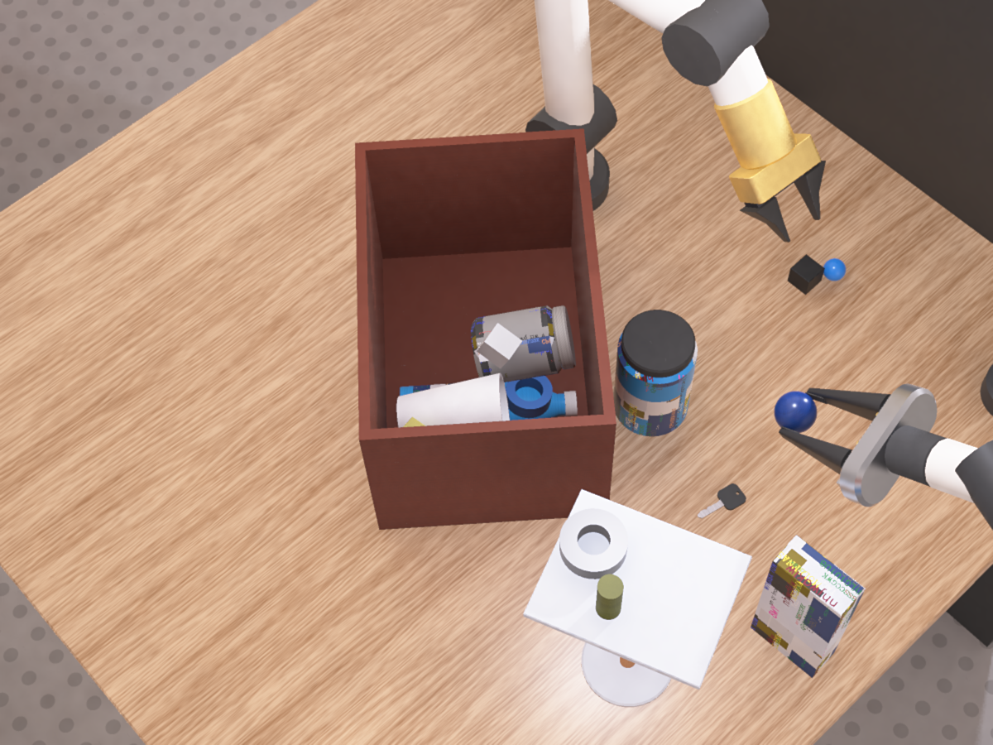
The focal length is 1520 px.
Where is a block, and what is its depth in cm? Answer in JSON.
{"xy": [805, 274], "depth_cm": 184.3}
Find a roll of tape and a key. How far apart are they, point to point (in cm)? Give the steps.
Roll of tape: at (599, 526), depth ≈ 145.5 cm
Key: at (726, 500), depth ≈ 172.4 cm
Gap in the image plane ≈ 16.2 cm
Depth gap = 172.4 − 145.5 = 26.9 cm
Straight-line distance = √(gap in the image plane² + depth gap²) = √(16.2² + 26.9²) = 31.4 cm
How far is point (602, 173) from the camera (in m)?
1.921
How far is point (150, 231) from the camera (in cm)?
193.7
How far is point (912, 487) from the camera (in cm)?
173.0
